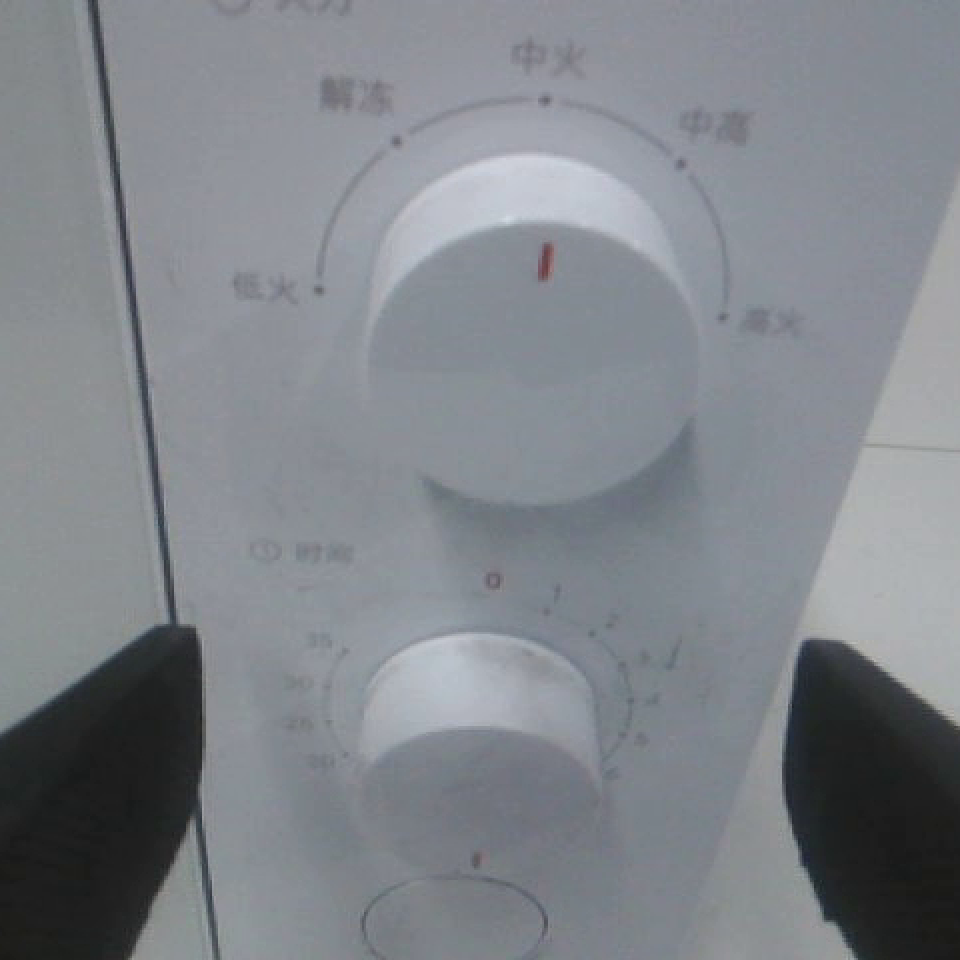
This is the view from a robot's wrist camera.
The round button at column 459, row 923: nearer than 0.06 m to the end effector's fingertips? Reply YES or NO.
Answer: NO.
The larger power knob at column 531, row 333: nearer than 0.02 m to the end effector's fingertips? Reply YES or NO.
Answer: NO.
